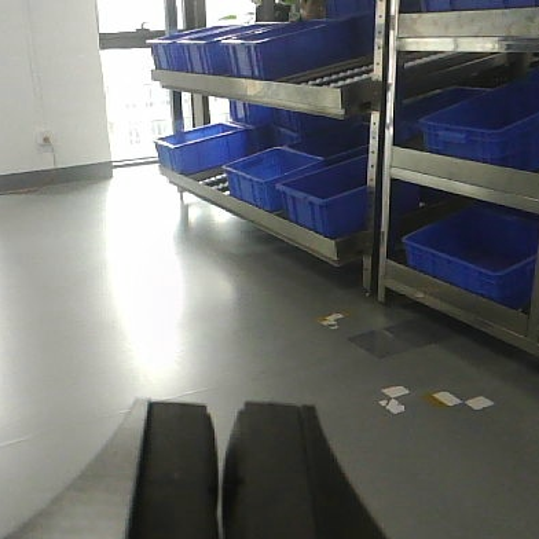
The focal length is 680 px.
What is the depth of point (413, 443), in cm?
168.9
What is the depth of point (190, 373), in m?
2.10
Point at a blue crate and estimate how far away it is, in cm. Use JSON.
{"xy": [253, 178], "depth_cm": 291.9}
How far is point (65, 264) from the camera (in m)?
3.12
